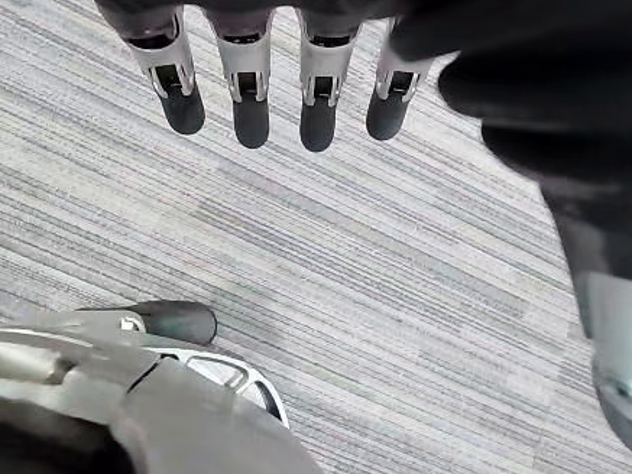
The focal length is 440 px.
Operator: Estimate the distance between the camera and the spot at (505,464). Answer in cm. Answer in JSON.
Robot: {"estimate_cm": 63.2}
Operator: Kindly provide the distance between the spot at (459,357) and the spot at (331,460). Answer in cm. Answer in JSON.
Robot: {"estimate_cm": 22.8}
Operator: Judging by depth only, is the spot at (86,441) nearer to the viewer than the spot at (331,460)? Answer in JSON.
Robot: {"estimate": true}
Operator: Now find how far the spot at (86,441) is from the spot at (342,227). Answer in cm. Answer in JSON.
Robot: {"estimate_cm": 52.1}
